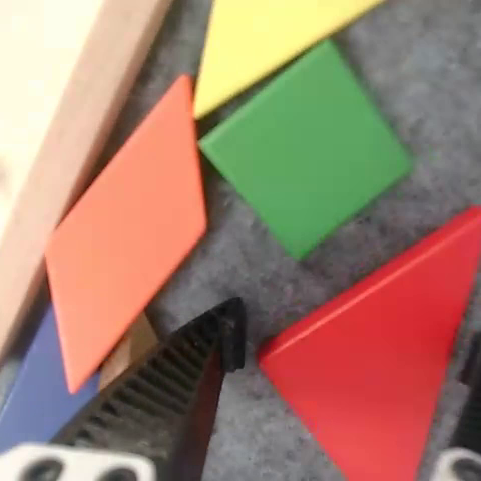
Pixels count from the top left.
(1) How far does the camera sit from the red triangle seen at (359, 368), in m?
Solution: 0.119 meters
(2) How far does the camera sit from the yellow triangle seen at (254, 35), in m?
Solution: 0.095 meters
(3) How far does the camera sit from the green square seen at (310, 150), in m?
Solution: 0.101 meters
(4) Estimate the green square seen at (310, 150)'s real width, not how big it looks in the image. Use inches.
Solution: 1.4 inches
